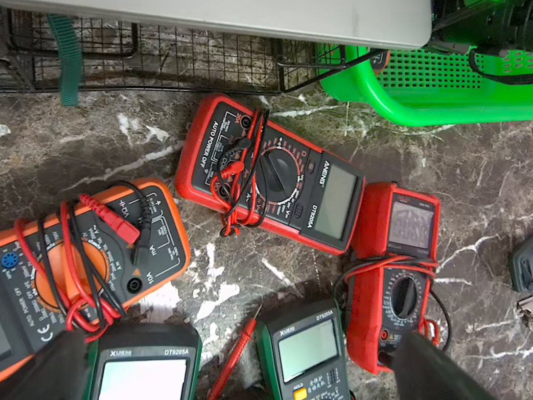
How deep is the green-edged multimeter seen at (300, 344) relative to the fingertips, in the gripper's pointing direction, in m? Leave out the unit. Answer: 0.140
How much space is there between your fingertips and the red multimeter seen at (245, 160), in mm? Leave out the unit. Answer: 184
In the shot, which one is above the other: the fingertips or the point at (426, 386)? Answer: the fingertips
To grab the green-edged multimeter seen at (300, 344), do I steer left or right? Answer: right
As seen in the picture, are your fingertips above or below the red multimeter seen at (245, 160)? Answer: below
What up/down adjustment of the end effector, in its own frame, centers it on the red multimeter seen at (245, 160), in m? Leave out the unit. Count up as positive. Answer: -0.033
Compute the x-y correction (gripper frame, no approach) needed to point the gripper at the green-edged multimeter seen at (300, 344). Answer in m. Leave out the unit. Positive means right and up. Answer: (0.058, -0.192)
